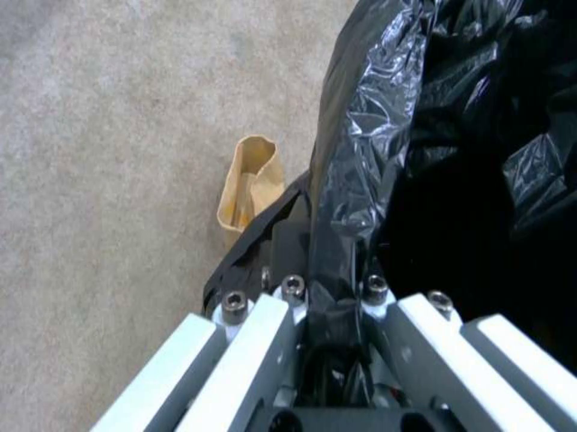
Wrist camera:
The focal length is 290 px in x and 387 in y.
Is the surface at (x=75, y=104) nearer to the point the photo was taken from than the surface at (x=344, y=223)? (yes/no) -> No
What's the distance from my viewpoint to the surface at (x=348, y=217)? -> Around 10 centimeters
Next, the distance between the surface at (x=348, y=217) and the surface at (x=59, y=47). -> Around 67 centimeters
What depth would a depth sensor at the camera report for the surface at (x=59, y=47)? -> Around 54 centimeters
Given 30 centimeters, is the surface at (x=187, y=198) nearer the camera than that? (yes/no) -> No
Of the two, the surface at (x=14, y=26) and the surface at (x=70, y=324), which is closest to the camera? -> The surface at (x=70, y=324)
